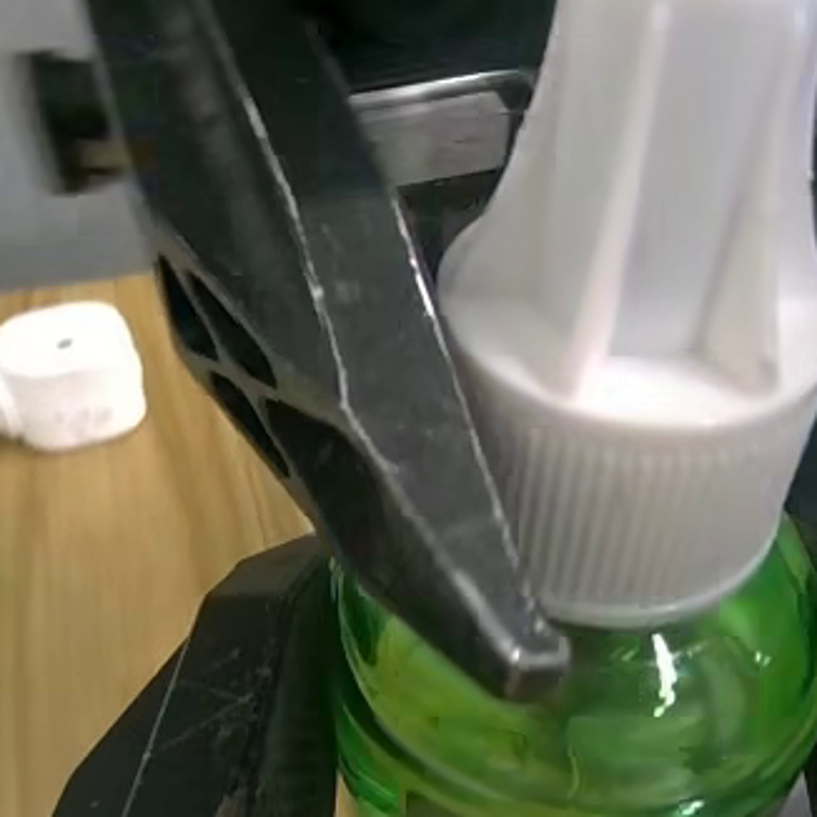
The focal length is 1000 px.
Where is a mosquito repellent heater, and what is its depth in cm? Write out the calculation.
Location: (48, 379)
Endpoints: (32, 312), (67, 450)
Apparent size = sqrt((67 - 32)**2 + (450 - 312)**2) = 142 px
Real size ~ 5.5 cm
Distance from the camera = focal length * real size / apparent size = 1000 * 5.5 / 142 = 38.7 cm
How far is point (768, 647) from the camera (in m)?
0.072
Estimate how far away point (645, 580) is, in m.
0.062
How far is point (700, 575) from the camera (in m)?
0.064
